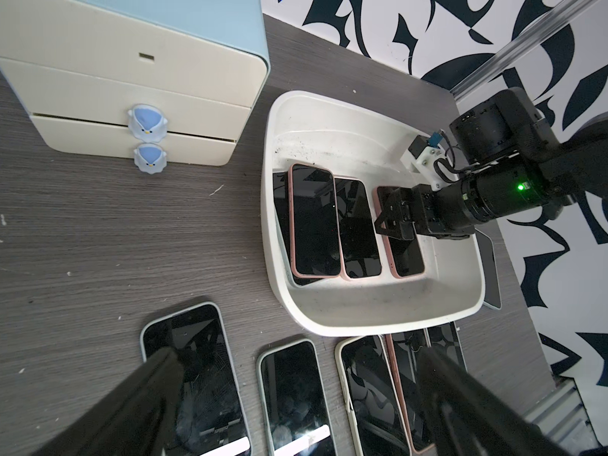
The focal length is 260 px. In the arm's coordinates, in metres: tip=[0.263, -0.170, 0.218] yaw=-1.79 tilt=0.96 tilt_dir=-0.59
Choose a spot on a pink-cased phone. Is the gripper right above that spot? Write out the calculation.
Pink-cased phone: pixel (293, 265)
Going straight down, the gripper lands at: (203, 347)
Error right in the image ≈ 0.093 m
Error up in the image ≈ 0.085 m
Image right, in the arm's axes = (cos(yaw), sin(yaw)) = (cos(-1.79), sin(-1.79)) = (-0.217, -0.976)
Image up, in the arm's axes = (-sin(yaw), cos(yaw)) = (0.976, -0.217)
Move = error right · image right + error up · image up = 0.093 · (-0.217, -0.976) + 0.085 · (0.976, -0.217) = (0.063, -0.109) m
New position = tip + move = (0.263, -0.170) + (0.063, -0.109) = (0.326, -0.279) m
Distance to move = √(0.063² + (-0.109)²) = 0.126 m
Lined up (within 0.02 m)? 0.126 ≥ 0.02, so no
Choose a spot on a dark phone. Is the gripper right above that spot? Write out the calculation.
Dark phone: pixel (361, 260)
Going straight down, the gripper lands at: (203, 347)
Error right in the image ≈ 0.205 m
Error up in the image ≈ 0.104 m
Image right, in the arm's axes = (cos(yaw), sin(yaw)) = (cos(-1.79), sin(-1.79)) = (-0.217, -0.976)
Image up, in the arm's axes = (-sin(yaw), cos(yaw)) = (0.976, -0.217)
Move = error right · image right + error up · image up = 0.205 · (-0.217, -0.976) + 0.104 · (0.976, -0.217) = (0.057, -0.223) m
New position = tip + move = (0.263, -0.170) + (0.057, -0.223) = (0.320, -0.393) m
Distance to move = √(0.057² + (-0.223)²) = 0.230 m
Lined up (within 0.02 m)? 0.230 ≥ 0.02, so no
